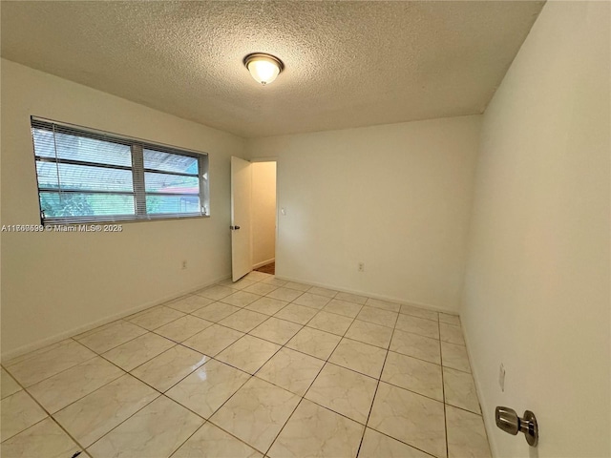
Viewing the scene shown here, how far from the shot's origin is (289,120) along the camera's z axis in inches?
120

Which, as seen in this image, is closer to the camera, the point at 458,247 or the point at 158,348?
the point at 158,348

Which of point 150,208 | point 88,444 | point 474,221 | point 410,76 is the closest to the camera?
point 88,444

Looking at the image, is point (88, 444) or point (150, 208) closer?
point (88, 444)

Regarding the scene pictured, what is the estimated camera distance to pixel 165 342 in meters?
2.22

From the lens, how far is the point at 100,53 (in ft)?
5.57

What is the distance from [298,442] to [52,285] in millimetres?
2526

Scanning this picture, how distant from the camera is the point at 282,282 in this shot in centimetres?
393

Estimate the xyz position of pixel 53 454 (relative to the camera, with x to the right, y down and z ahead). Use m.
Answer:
(-1.35, 1.22, 1.25)

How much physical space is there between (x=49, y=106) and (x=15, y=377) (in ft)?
7.23

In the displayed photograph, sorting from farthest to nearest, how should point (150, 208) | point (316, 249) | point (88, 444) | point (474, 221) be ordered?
point (316, 249) > point (150, 208) > point (474, 221) > point (88, 444)

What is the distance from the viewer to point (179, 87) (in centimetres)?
217

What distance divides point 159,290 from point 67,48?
8.19 ft

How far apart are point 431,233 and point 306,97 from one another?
219 centimetres

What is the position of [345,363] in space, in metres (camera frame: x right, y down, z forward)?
(0.34, 1.16, 2.01)

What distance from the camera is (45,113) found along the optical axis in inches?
78.7

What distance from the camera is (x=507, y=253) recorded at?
137 centimetres

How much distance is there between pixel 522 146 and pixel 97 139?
3.53 m

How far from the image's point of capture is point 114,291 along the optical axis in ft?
8.39

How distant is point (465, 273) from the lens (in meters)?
2.72

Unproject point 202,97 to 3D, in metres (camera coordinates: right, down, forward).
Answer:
(-1.06, -1.35, 2.39)

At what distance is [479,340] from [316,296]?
1.99 m

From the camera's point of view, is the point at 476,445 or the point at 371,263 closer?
the point at 476,445
